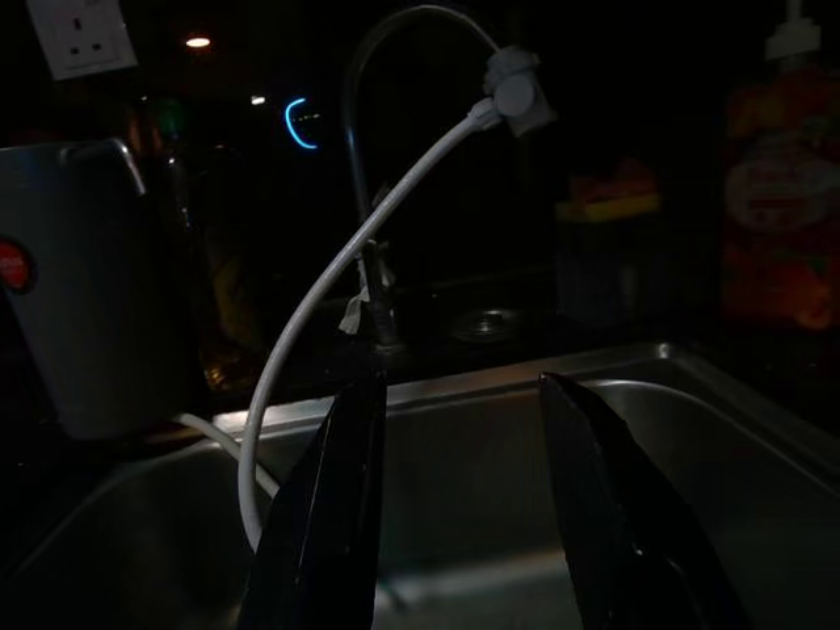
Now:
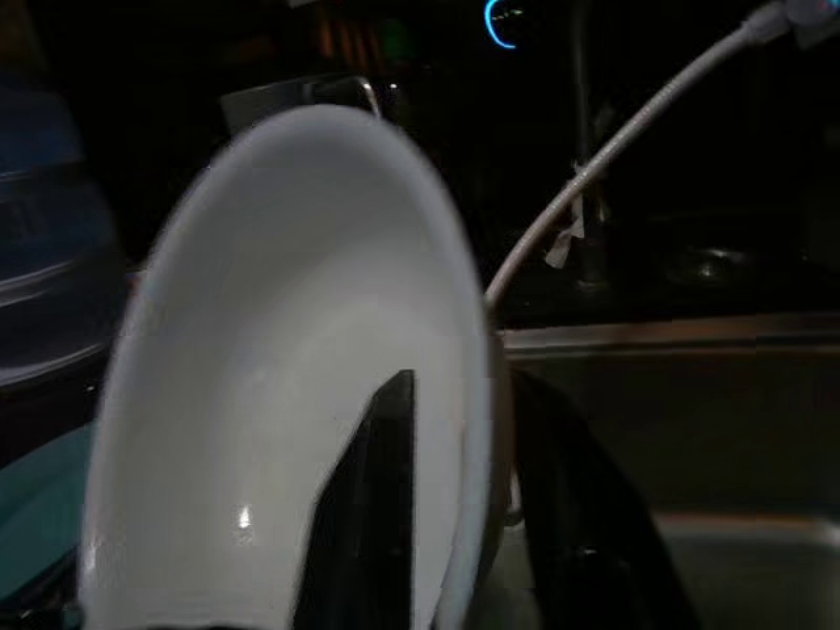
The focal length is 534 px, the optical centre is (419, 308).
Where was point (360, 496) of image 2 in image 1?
on the gripper
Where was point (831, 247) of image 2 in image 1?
[576, 298]
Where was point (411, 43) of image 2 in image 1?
[190, 124]
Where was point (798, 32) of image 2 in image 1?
[510, 121]
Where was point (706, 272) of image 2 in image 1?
[484, 328]
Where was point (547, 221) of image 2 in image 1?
[327, 283]
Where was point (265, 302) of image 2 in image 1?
out of view
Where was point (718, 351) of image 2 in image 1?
[500, 396]
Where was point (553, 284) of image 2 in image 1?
[352, 351]
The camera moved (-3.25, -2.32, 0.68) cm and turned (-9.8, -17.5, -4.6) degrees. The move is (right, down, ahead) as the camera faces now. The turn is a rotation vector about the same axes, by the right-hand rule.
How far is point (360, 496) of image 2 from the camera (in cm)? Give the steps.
In image 1: it moves with the camera, so can't triangulate
Depth ~ 7.2 cm
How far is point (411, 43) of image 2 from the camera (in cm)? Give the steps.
In image 1: (190, 124)
Lens distortion: small
With the camera's turn undone = (190, 124) rotated by (9.8, 17.5, 4.6) degrees = (374, 21)
Parallax in x = 374 - 411 = -37 px
Pixels from centre = 374 - 419 = -45 px
Depth = (focal length * move right - pixels from centre * move ahead) / parallax = (534 * (-3.25) - (-45) * 0.68) / (-37) = (-1735.5 - (-30.6)) / (-37) = -1704.9 / (-37) = 46.1 cm
